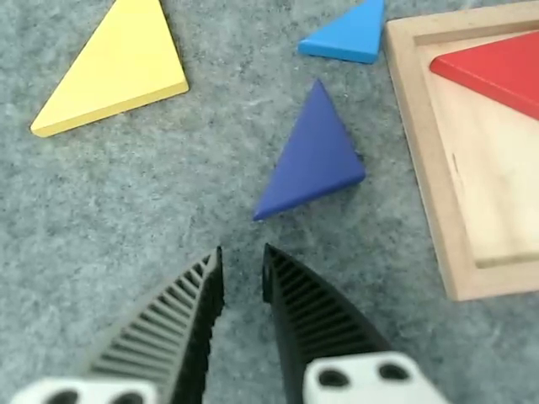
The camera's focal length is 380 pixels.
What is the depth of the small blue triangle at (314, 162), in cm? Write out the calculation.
Real span ~ 3.1 cm
Edge pixels: (283, 148), (356, 182)
Span in the image = sqrt((356 - 283)**2 + (182 - 148)**2) = 81 px
Depth = focal length * real span / span in the image = 380 * 3.1 / 81 = 14.5 cm
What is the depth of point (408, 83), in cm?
15.7
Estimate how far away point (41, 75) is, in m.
0.167
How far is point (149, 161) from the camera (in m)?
0.155
